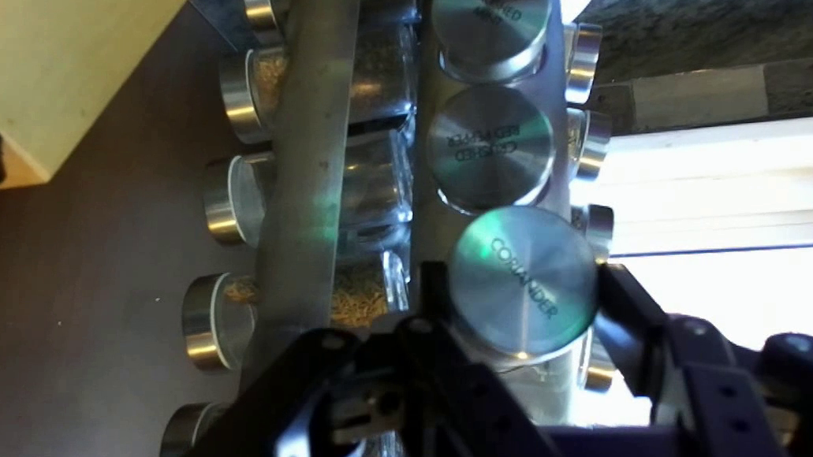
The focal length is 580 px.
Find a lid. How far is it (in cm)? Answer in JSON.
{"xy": [491, 146], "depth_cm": 17.2}
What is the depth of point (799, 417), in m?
0.115
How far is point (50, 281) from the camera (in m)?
0.287
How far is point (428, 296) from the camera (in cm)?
14.2
